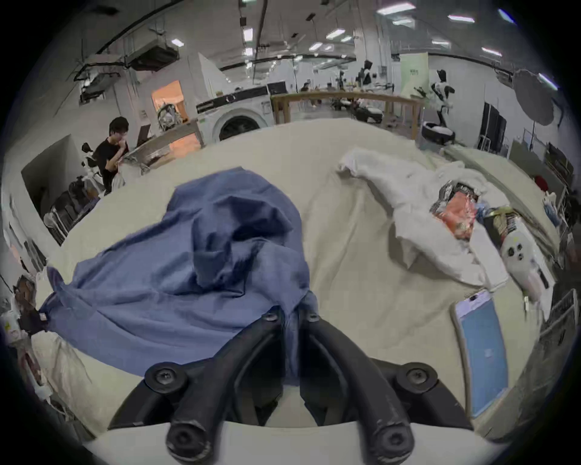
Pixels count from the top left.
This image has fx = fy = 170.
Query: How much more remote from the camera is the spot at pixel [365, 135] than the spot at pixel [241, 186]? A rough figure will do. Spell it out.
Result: Twenty-four centimetres
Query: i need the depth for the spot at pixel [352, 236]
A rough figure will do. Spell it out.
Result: Twenty-one centimetres
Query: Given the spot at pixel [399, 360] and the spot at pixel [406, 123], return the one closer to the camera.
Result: The spot at pixel [399, 360]
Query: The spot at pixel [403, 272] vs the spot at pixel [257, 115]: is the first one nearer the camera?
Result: Yes
